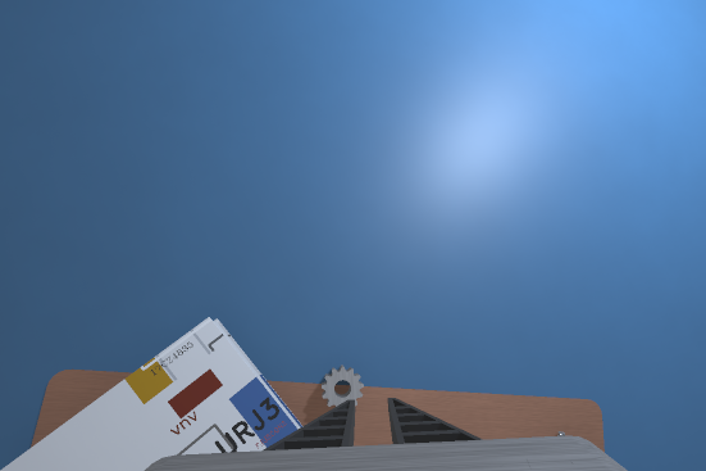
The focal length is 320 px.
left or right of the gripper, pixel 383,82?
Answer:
right
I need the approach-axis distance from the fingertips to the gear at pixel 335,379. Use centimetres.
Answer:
8.9 cm
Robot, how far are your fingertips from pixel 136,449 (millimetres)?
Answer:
168 mm
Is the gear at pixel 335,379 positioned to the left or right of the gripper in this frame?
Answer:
left
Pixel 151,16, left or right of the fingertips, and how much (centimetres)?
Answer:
left 18.8 cm
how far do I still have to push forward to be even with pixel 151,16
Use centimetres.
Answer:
15.4 cm
